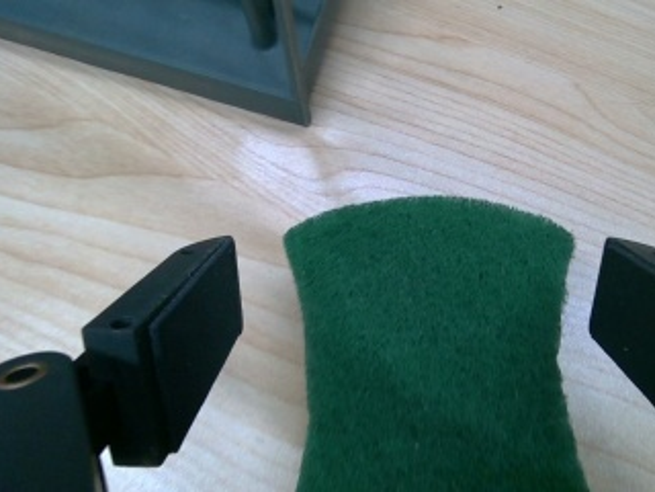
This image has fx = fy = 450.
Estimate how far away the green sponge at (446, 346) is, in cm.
10.8
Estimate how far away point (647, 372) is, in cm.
8.2
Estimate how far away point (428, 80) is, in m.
0.167
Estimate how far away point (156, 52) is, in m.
0.155
